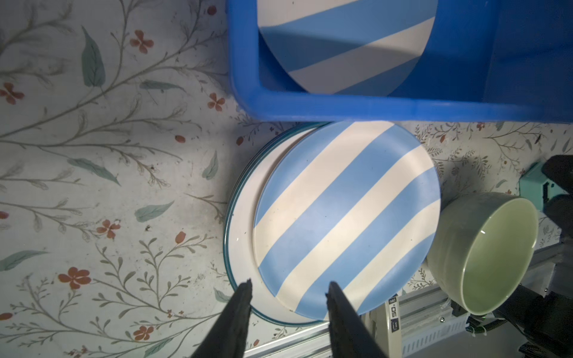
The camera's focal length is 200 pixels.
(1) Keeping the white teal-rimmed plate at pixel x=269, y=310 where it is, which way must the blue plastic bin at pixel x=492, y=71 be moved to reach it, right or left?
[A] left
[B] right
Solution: [A] left
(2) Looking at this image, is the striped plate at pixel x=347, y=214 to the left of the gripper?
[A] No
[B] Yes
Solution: [A] No
